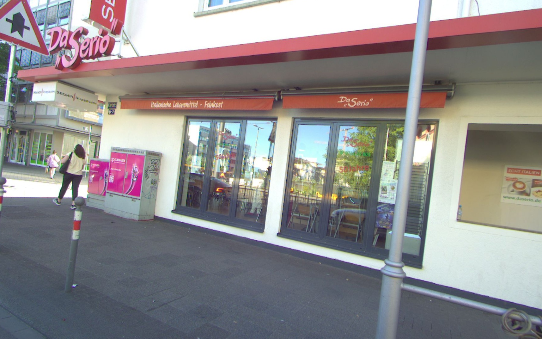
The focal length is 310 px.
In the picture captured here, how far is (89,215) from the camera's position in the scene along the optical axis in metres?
7.72

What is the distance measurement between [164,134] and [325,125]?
172 inches

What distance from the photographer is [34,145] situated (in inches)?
1013

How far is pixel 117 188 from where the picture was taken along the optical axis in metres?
8.12

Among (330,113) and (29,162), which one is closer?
(330,113)

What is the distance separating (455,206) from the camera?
5026mm

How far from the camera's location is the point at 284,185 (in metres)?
6.45

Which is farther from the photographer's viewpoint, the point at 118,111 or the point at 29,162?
the point at 29,162

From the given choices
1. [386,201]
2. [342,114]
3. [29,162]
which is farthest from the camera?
[29,162]

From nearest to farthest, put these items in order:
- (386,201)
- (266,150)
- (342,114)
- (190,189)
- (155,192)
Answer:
(386,201) → (342,114) → (155,192) → (190,189) → (266,150)

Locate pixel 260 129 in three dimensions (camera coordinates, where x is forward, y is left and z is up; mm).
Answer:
(14770, 499, 1824)

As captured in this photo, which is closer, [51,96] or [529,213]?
[529,213]

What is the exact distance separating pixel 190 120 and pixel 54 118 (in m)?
22.6

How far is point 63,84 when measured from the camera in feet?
28.3

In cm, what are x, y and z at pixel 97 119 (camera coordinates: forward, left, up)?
(2625, 1476, 410)

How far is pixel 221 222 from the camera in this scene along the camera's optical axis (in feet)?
23.1

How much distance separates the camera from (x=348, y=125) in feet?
19.6

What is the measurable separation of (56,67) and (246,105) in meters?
5.01

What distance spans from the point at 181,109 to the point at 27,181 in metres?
12.9

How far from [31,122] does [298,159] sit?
28.8m

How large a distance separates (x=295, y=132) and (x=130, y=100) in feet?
15.6

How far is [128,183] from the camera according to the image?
26.0 feet

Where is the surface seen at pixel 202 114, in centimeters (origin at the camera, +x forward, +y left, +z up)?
(764, 168, 129)
